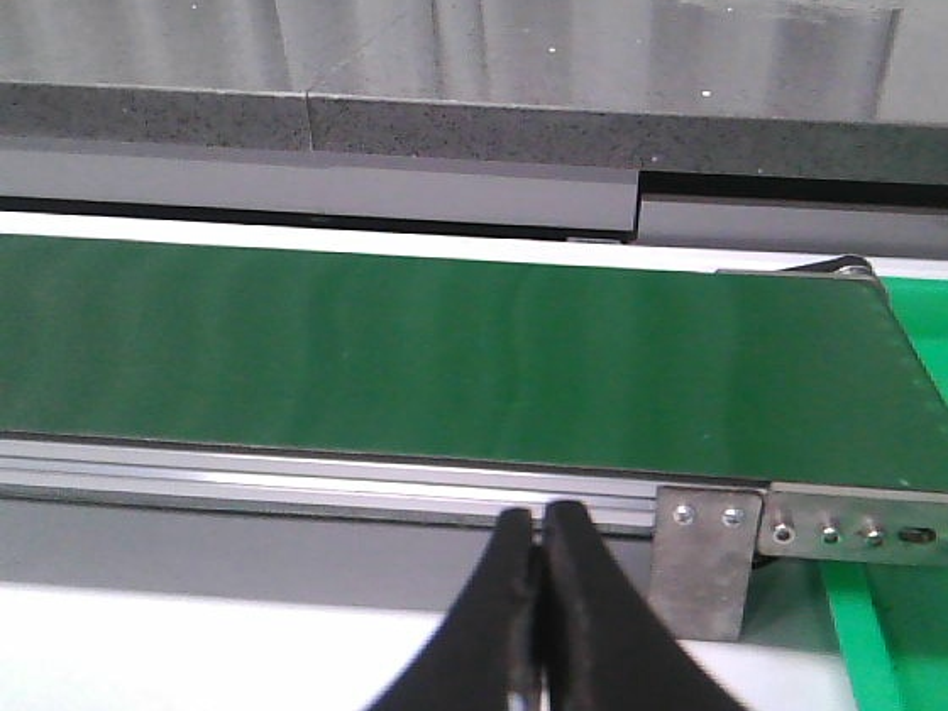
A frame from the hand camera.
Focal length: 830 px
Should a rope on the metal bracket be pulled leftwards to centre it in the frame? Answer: yes
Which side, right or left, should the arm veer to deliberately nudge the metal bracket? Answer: right
